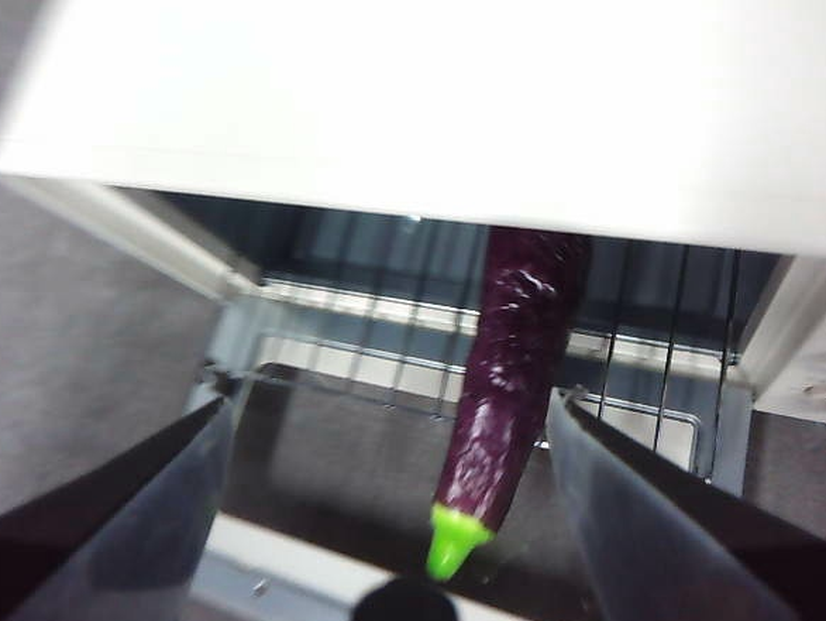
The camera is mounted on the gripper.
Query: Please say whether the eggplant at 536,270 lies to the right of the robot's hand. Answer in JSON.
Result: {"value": true}
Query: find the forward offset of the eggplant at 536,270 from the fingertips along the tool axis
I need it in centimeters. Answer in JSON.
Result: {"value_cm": 12.2}
